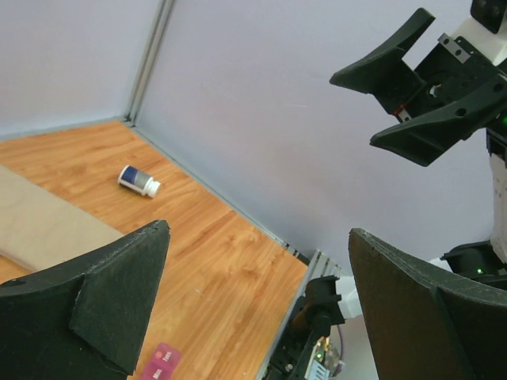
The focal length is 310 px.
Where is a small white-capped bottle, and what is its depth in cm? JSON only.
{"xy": [132, 178], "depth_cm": 70.3}
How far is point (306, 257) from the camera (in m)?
0.906
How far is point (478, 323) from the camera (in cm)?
6.1
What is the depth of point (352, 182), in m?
0.816
